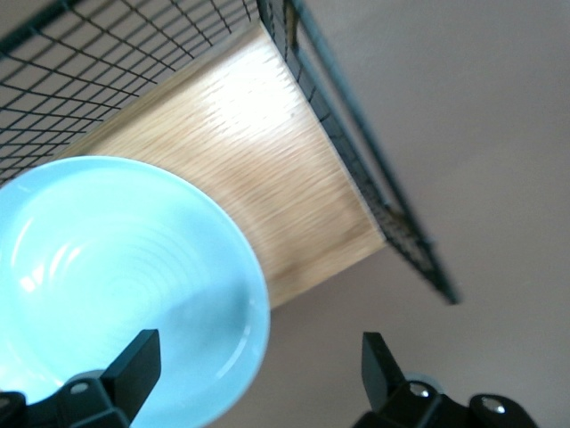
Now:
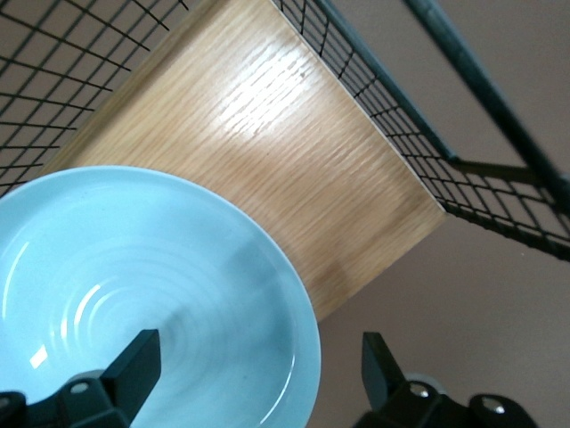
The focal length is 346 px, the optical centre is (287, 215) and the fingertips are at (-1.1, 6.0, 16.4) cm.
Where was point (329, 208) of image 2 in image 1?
[295, 221]
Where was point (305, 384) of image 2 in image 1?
[252, 354]
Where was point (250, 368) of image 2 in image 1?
[210, 337]
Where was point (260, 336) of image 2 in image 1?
[223, 311]
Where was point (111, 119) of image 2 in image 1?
[134, 118]
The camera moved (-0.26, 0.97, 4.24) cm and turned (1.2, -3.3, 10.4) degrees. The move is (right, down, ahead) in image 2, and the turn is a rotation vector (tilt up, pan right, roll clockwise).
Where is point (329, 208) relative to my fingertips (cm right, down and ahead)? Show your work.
Match in image 1: (295, 221)
Lens distortion: small
With the camera's turn undone = (295, 221) rotated by (-1.2, 3.3, -10.4) degrees = (317, 225)
Parallax in y = 225 - 208 = 17 px
Pixels from centre = 225 - 215 = 10 px
Depth = (focal length * move down - pixels from centre * move ahead) / parallax = (346 * 0.97 - 10 * 4.24) / 17 = (335.62 - 42.4) / 17 = 293.22 / 17 = 17.2 cm
Right of the camera = (x - centre x) * depth / focal length = (329 - 287) * 17.2 / 346 = 2.1 cm
Down from the camera = (y - centre y) * depth / focal length = (208 - 215) * 17.2 / 346 = -0.3 cm
Offset = (right, down, depth) - fingertips = (2.1, -0.3, 17.2) - (-1.1, 6.0, 16.4) = (3.2, -6.3, 0.8) cm
If I closed now, would that point be between the fingertips? no
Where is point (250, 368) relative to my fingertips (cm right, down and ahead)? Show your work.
Match in image 1: (210, 337)
Lens distortion: small
With the camera's turn undone = (210, 337) rotated by (-1.2, 3.3, -10.4) degrees = (254, 354)
Parallax in y = 354 - 368 = -14 px
Pixels from centre = 354 - 215 = 139 px
Depth = (focal length * move down - pixels from centre * move ahead) / parallax = (346 * 0.97 - 139 * 4.24) / (-14) = (335.62 - 589.36) / (-14) = -253.74 / (-14) = 18.1 cm
Right of the camera = (x - centre x) * depth / focal length = (250 - 287) * 18.1 / 346 = -1.9 cm
Down from the camera = (y - centre y) * depth / focal length = (368 - 215) * 18.1 / 346 = 8.0 cm
Offset = (right, down, depth) - fingertips = (-1.9, 8.0, 18.1) - (-1.1, 6.0, 16.4) = (-0.8, 2.0, 1.7) cm
If I closed now, would that point be between the fingertips? no
